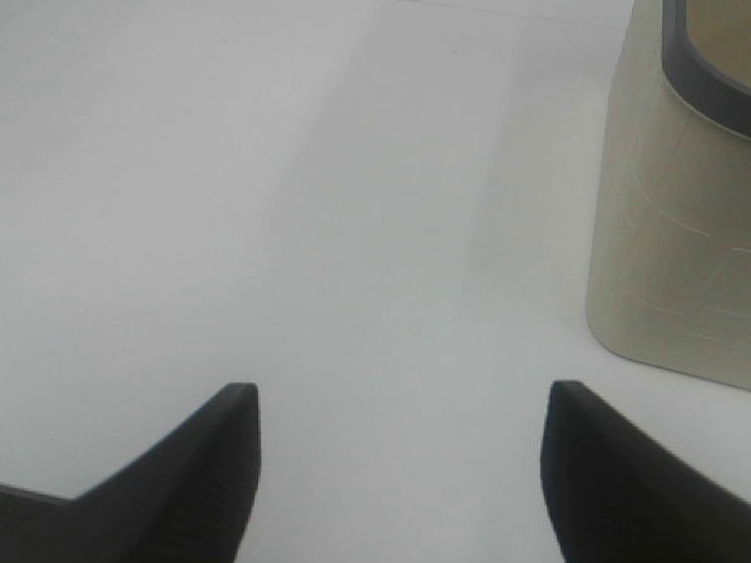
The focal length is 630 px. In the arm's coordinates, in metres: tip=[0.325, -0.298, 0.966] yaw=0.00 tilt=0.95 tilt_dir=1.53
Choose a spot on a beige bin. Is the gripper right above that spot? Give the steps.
Beige bin: at (702, 236)
Spot straight below the gripper: below the image
Gap right in the image ≈ 0.157 m
Gap up in the image ≈ 0.138 m
Image right, in the arm's axes = (cos(yaw), sin(yaw)) = (cos(0.00), sin(0.00)) = (1.000, 0.000)
Image up, in the arm's axes = (-sin(yaw), cos(yaw)) = (0.000, 1.000)
Move = gap right × image right + gap up × image up = 0.157 × (1.000, 0.000) + 0.138 × (0.000, 1.000) = (0.157, 0.138) m
Goal = tip + move = (0.325, -0.298) + (0.157, 0.138) = (0.482, -0.160) m
Distance to move = √(0.157² + 0.138²) = 0.209 m
Lined up (within 0.02 m)? 0.209 ≥ 0.02, so no
